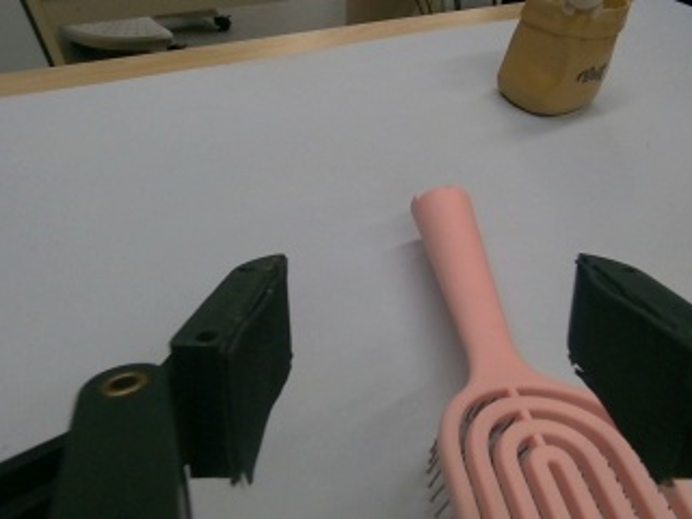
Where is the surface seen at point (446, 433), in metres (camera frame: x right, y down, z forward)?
(0.032, 0.056, 0.149)

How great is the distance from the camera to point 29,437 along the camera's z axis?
0.573 ft

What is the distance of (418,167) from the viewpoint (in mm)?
302

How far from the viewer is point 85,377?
0.631ft

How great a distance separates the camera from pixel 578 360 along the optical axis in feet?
0.32

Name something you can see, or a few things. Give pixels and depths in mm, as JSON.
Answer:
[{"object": "brush", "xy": [476, 325], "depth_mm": 184}]

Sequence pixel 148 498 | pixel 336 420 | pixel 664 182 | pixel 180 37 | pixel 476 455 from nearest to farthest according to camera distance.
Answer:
1. pixel 148 498
2. pixel 476 455
3. pixel 336 420
4. pixel 664 182
5. pixel 180 37

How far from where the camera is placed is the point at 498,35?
0.47 metres

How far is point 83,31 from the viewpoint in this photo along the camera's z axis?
1661 millimetres

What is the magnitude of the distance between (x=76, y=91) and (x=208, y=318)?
1.181 ft

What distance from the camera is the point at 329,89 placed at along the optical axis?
374 mm

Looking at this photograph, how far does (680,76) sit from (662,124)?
113 mm

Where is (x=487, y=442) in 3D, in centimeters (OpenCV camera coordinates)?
(4.5, 5.8, 14.5)

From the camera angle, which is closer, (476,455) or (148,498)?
(148,498)

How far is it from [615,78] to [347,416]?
40.5 centimetres

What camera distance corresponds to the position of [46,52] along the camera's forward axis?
1200 mm

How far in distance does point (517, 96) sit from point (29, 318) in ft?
1.11

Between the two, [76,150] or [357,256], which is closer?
[357,256]
